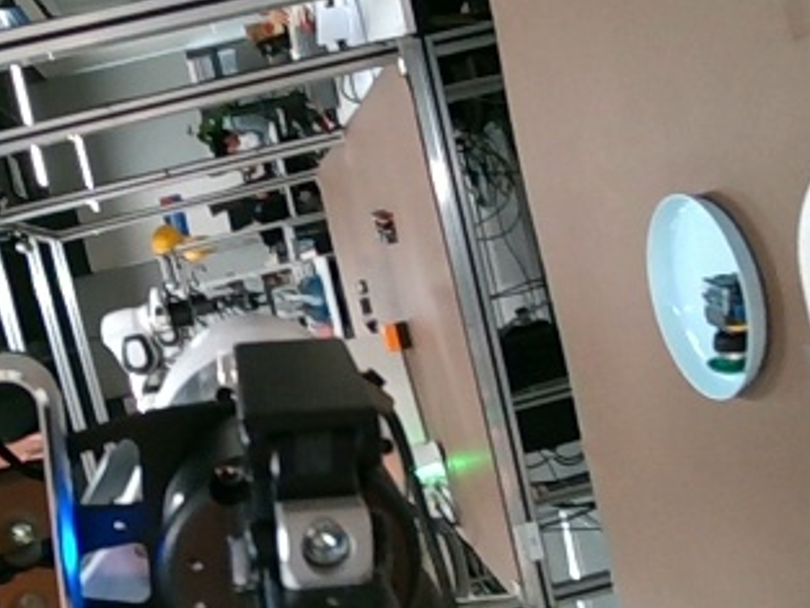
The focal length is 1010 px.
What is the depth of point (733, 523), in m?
0.950
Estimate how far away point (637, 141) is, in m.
0.965
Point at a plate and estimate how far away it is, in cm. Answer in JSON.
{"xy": [697, 244], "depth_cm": 85.5}
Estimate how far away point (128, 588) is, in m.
0.305
